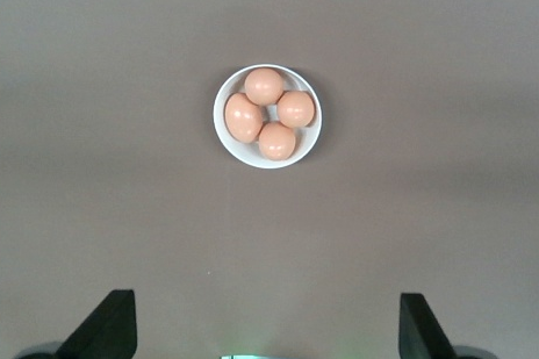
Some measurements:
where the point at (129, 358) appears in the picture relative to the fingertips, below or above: below
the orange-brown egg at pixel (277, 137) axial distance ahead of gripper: 13.3 inches
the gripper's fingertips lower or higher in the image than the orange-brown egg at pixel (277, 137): lower
